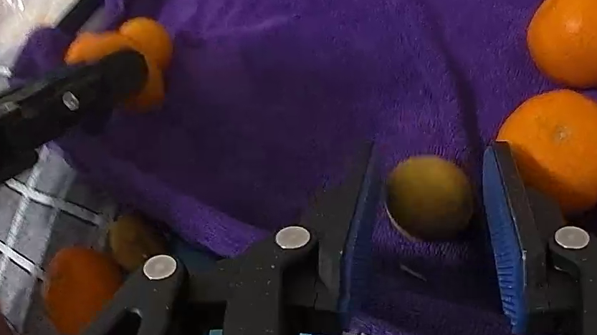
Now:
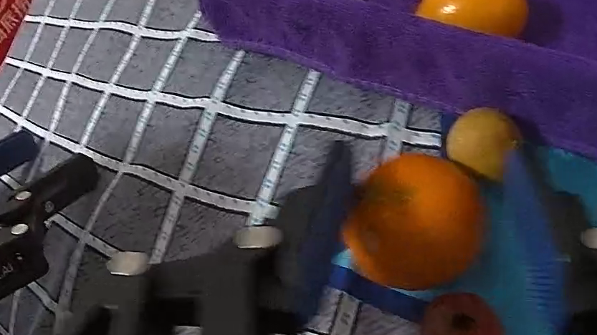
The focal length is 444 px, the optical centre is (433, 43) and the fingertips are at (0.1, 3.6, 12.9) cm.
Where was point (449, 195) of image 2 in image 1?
[84, 279]
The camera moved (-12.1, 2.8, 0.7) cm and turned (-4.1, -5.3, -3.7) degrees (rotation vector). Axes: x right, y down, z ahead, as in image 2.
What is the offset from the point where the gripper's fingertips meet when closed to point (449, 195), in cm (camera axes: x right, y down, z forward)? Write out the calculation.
In image 1: (84, 279)
Lens distortion: too large to triangulate
Depth ≈ 11.0 cm
Right of the camera = (x − centre x) × depth ÷ focal length = (449 − 433) × 11.0 ÷ 444 = 0.4 cm
Down from the camera = (y − centre y) × depth ÷ focal length = (195 − 43) × 11.0 ÷ 444 = 3.8 cm
Offset = (right, down, depth) − fingertips = (0.4, 3.8, 11.0) − (0.1, 3.6, 12.9) = (0.3, 0.2, -1.9) cm
Between the fingers? yes
